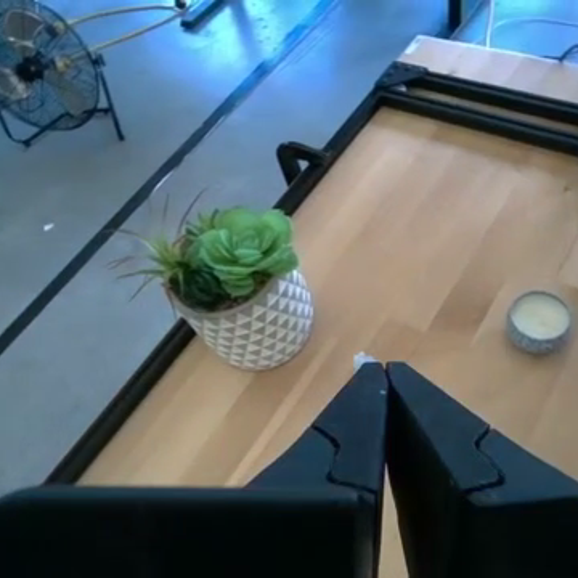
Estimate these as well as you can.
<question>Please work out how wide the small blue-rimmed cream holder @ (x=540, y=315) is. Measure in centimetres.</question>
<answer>About 6.3 cm across.</answer>
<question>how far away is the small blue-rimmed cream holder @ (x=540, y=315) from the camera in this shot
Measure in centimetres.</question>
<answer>Maybe 52.4 cm.</answer>
